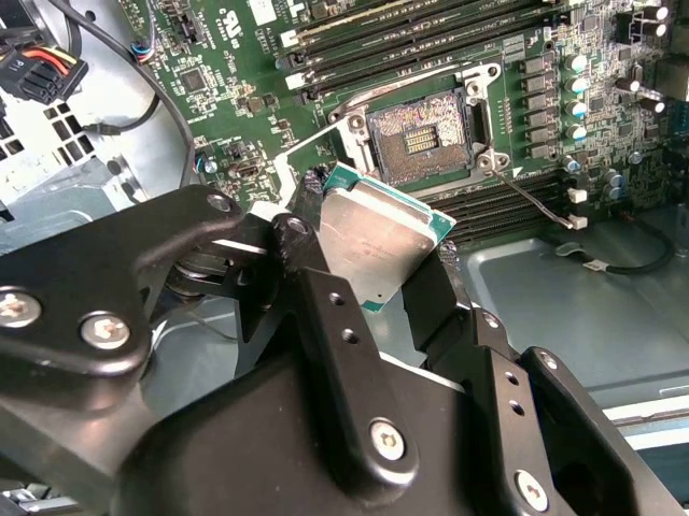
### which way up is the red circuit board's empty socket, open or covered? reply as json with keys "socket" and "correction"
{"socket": "open", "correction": "the circuit board is green, not red"}

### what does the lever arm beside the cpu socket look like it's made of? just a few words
shiny bare metal

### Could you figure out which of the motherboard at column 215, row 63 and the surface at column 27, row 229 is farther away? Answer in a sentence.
Of the motherboard at column 215, row 63 and the surface at column 27, row 229, the one with the larger depth is the motherboard at column 215, row 63.

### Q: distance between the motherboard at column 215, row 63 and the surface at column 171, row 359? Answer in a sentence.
The vector from the motherboard at column 215, row 63 to the surface at column 171, row 359 has a length of 206 millimetres.

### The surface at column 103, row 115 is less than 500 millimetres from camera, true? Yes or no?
yes

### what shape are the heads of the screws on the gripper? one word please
round

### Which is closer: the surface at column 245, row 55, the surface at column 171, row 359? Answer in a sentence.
The nearer to the camera, of the surface at column 245, row 55 and the surface at column 171, row 359, is the surface at column 245, row 55.

